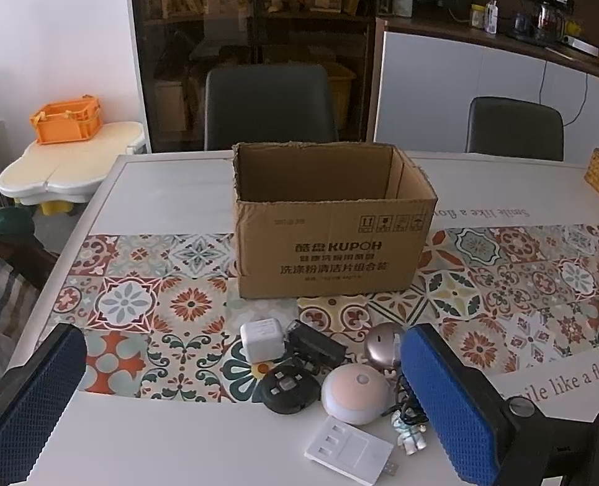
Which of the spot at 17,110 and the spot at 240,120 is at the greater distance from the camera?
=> spot at 17,110
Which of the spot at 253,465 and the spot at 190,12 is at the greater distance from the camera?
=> spot at 190,12
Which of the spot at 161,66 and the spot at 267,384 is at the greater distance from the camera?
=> spot at 161,66
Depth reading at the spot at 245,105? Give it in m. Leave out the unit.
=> 1.044
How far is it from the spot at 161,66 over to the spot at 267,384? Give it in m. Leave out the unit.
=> 1.255
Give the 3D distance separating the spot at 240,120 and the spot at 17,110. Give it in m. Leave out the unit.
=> 1.330
